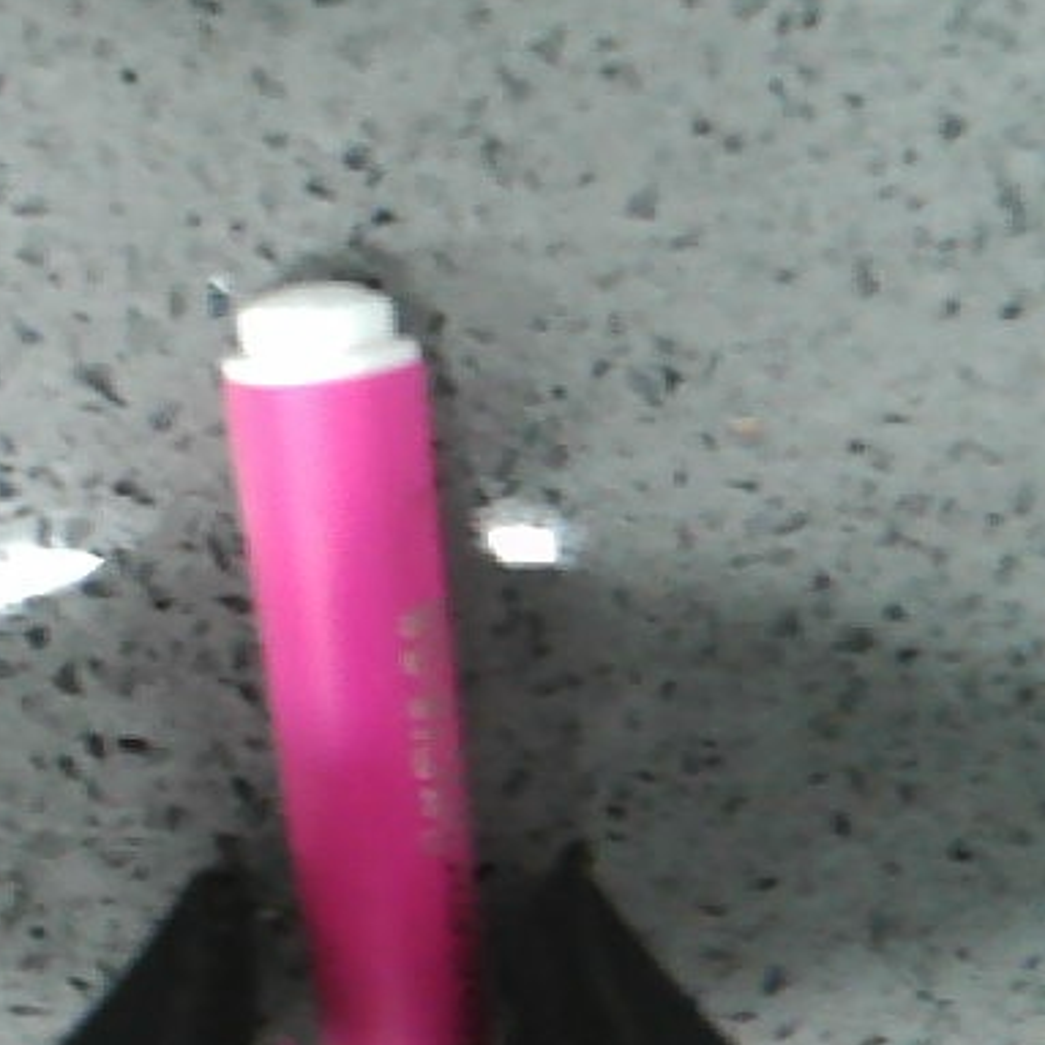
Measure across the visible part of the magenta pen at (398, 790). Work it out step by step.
Physical size ≈ 1.5 cm
Opposite edges: (284, 803), (463, 783)
Size in pixels = √((463 − 284)² + (803 − 783)²) = 180 px
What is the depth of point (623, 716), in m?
0.122
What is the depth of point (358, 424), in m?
0.101
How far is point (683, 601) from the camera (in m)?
0.119
